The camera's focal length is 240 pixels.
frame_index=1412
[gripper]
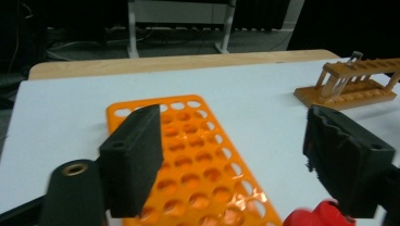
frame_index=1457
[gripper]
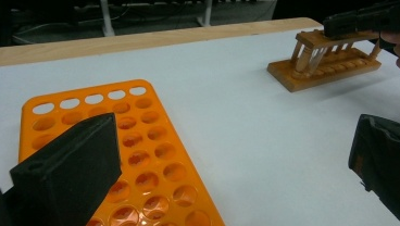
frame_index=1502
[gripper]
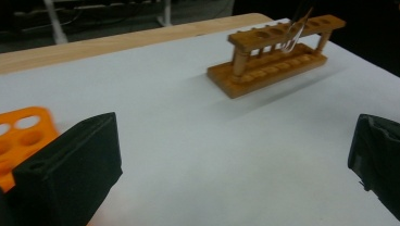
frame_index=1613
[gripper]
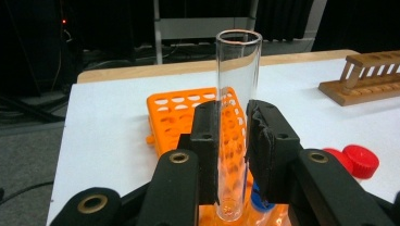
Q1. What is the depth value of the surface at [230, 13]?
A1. approximately 207.3 centimeters

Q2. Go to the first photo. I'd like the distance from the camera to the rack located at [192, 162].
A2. approximately 23.7 centimeters

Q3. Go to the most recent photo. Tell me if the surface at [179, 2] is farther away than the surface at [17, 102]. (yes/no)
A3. yes

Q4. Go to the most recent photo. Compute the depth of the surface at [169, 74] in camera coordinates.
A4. approximately 53.0 centimeters

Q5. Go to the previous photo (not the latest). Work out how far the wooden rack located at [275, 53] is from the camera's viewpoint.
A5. approximately 42.8 centimeters

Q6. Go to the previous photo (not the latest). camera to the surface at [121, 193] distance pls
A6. approximately 22.7 centimeters

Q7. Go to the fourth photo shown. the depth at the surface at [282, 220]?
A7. approximately 17.1 centimeters

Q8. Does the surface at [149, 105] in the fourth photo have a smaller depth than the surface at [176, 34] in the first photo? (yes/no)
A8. yes

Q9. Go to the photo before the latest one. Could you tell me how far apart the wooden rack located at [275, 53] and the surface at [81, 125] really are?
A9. approximately 40.8 centimeters

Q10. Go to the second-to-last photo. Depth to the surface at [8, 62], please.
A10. approximately 39.0 centimeters

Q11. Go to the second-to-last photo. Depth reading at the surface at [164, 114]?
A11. approximately 30.9 centimeters

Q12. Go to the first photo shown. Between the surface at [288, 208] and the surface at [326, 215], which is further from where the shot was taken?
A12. the surface at [288, 208]

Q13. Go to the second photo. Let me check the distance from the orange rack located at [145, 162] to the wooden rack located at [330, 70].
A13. approximately 36.5 centimeters

